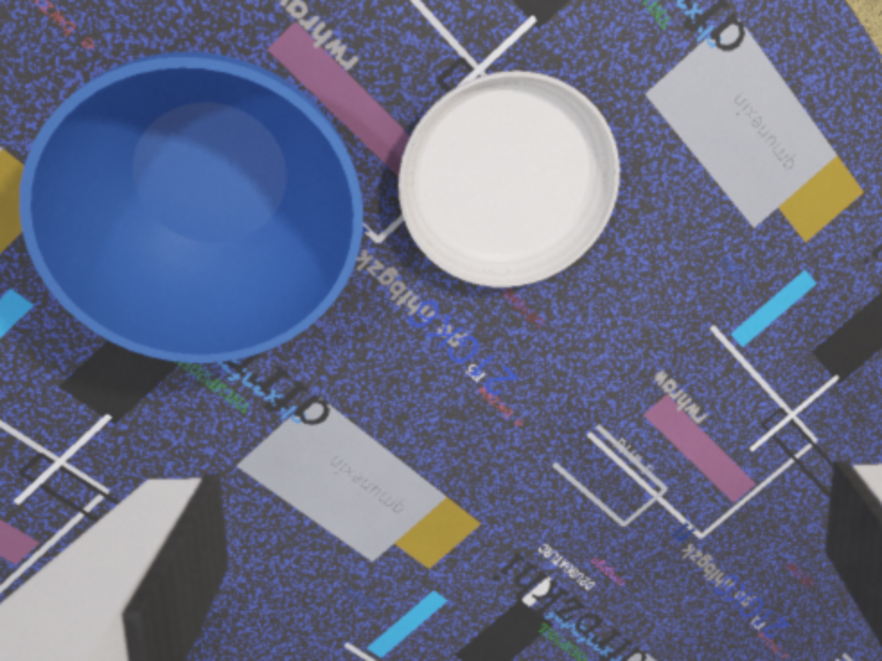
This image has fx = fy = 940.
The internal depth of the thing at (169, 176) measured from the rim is 4.1 cm.
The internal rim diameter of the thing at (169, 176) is 8.3 cm.
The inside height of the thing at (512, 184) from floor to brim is 1.0 cm.
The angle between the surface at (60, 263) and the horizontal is 84 degrees.
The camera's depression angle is 62 degrees.
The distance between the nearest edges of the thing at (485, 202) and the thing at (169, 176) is 2.0 cm.
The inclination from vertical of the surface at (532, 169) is 90 degrees.
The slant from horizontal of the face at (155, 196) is 0 degrees.
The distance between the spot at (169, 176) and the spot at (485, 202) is 10.0 cm.
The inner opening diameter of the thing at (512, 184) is 7.1 cm.
